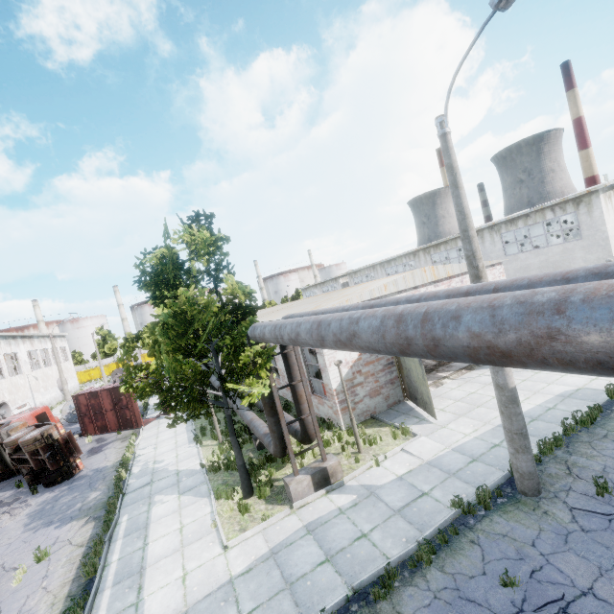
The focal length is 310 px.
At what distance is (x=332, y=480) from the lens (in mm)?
9461

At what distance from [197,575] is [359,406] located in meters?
7.95

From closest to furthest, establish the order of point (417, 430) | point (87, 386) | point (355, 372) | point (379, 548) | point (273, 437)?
point (379, 548), point (273, 437), point (417, 430), point (355, 372), point (87, 386)

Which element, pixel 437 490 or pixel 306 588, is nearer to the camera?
pixel 306 588

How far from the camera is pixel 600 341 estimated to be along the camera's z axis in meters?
1.67

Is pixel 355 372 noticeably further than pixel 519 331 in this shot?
Yes

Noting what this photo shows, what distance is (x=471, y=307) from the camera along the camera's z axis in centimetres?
245

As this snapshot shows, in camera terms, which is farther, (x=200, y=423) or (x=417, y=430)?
(x=200, y=423)

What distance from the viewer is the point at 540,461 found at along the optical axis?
8.09m

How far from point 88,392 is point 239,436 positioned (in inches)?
548

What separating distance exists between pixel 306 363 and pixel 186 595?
935 cm

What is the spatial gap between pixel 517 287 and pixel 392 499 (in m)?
7.31

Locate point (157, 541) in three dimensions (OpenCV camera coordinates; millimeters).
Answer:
(-4309, 6775, 8867)

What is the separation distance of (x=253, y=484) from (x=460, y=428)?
745cm

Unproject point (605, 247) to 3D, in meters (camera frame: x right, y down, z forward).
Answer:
(20.53, -4.05, 21.09)

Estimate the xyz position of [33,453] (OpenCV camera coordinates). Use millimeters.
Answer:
(-13961, 7457, 15648)

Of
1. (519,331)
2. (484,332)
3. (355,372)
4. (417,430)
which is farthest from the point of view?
(355,372)

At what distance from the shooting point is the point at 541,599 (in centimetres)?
500

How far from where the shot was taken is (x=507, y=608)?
5027mm

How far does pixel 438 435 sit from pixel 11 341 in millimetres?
44764

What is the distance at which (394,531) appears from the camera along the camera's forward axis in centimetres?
712

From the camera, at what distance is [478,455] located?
9.05 m

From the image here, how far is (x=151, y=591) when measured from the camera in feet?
23.6
